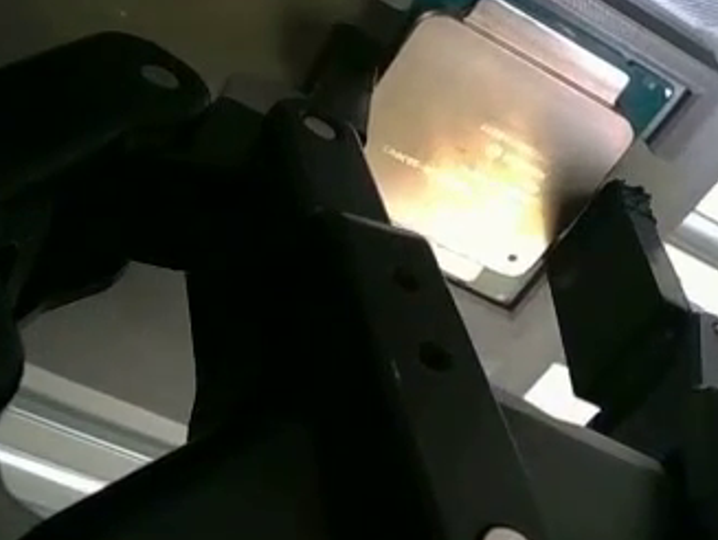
Input: i need the depth for the cpu located at column 492, row 150
(in cm)
Output: 14.3
Input: How do the surface at column 431, row 271 and the surface at column 525, row 516 compare, which is closer to the camera?
Output: surface at column 525, row 516
Input: Looking at this photo, what's the depth of the surface at column 677, row 295 in cm?
Output: 12.8
Input: How far away from the viewer does the surface at column 600, row 402 sit in cm?
Output: 12.8
Input: Can you tell how far the surface at column 363, row 97 is from the camera in cm?
Output: 13.0
Input: Tell me which of the surface at column 14, row 538 and the surface at column 503, row 3 sits nearer to the lens.
Output: surface at column 14, row 538
Input: Based on this photo, what's the distance between the cpu located at column 492, row 150 and the surface at column 677, row 295 in cm?
Output: 3.8
